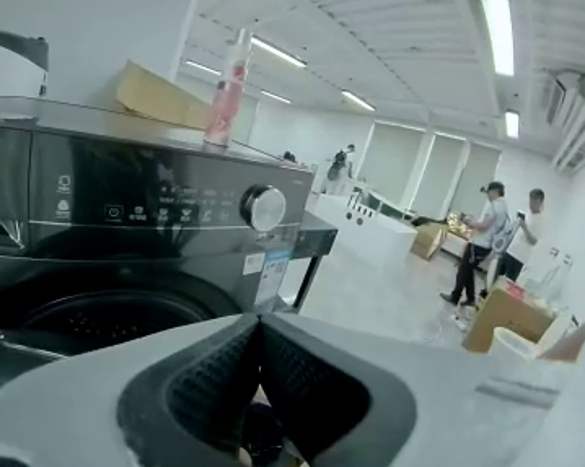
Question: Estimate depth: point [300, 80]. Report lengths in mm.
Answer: Maybe 4923 mm.

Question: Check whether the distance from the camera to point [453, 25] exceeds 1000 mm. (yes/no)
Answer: Yes

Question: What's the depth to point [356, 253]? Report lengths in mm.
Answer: Looks like 3613 mm.

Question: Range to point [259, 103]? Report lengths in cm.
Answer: 496.6 cm or so.

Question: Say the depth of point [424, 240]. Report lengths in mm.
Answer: The depth is 4377 mm.

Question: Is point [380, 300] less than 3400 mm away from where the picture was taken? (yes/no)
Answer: Yes

